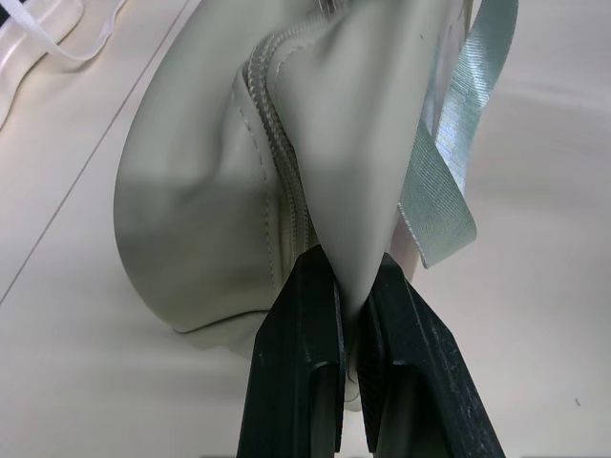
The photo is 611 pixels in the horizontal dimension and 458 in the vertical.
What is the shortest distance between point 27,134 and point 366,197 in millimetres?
342

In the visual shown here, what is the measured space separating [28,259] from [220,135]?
0.229 meters

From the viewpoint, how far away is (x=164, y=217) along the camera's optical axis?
89 mm

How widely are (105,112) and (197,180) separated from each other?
0.890 feet

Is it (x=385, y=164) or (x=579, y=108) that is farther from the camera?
(x=579, y=108)

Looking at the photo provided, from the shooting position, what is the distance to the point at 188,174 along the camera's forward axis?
8.7 cm

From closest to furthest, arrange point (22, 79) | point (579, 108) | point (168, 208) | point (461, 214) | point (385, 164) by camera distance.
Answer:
point (385, 164)
point (168, 208)
point (461, 214)
point (579, 108)
point (22, 79)

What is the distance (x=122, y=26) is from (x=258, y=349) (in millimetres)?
405

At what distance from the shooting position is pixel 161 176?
0.288ft

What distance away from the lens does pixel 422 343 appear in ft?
0.208

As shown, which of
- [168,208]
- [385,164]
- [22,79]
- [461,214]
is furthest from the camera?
[22,79]

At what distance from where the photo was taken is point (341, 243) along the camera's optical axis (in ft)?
0.229

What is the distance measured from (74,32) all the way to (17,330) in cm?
29.2

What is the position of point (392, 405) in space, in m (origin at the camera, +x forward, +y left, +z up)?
(0.064, -0.015, -0.030)

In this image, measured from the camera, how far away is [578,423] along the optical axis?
16.8 cm

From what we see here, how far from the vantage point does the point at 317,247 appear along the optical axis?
0.084 metres

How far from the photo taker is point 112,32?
354 mm

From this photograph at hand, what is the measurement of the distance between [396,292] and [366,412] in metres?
0.024

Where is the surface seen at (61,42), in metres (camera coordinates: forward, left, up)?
(0.351, 0.233, 0.180)

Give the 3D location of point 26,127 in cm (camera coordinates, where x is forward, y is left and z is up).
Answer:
(30.5, 23.1, 8.6)

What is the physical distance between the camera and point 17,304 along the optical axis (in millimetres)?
227

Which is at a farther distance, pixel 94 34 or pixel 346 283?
pixel 94 34
